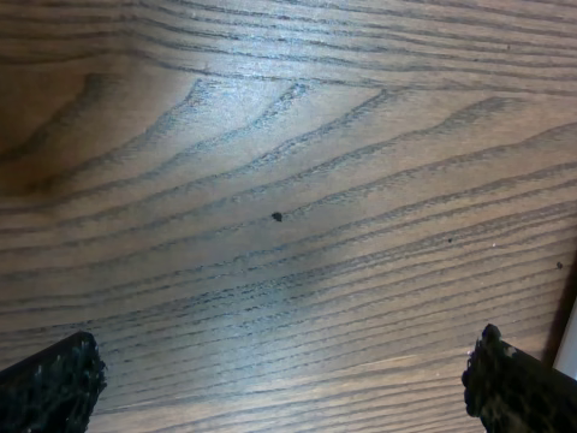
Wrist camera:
The spot at pixel (x=323, y=348) is it farther from camera than the spot at pixel (x=266, y=24)? Return a boolean.

true

The spot at pixel (x=346, y=300) is it farther from camera than the spot at pixel (x=548, y=242)? Return a boolean.

false

The spot at pixel (x=19, y=108) is it farther from camera than the spot at pixel (x=322, y=355)? Return a boolean.

false

What's the depth of the spot at pixel (x=138, y=168) in this frame? Answer in cm. Round it. Don't use digits.

twelve centimetres

